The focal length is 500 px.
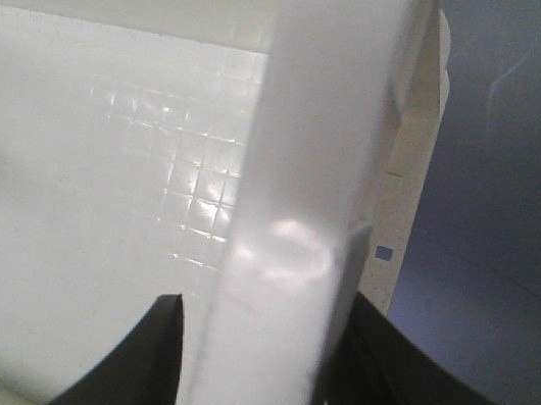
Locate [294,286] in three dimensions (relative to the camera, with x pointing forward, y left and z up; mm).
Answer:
(76, -4, -13)

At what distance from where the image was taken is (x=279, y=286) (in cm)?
7.6

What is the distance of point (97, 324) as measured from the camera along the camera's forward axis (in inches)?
13.22

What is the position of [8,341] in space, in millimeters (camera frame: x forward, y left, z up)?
(358, 186, -99)

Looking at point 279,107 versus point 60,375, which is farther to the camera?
point 60,375

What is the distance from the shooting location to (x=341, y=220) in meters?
0.07

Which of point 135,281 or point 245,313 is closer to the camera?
point 245,313

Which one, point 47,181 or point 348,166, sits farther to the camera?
point 47,181

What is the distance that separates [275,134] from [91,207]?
0.28 m

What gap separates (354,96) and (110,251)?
0.29 metres

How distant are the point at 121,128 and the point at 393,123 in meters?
0.28

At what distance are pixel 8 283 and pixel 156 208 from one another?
129 millimetres

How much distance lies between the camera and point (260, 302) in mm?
77

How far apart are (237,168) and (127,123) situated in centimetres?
8.2

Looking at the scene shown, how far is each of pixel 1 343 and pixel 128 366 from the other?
330 mm

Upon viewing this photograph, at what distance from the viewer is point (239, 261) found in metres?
0.07

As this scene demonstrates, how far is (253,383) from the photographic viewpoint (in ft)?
0.26

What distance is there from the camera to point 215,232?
312 millimetres

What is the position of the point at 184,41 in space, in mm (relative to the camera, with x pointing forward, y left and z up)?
(314, 54, 101)

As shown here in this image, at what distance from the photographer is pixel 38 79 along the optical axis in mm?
348

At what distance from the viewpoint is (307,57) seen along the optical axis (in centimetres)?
7.3
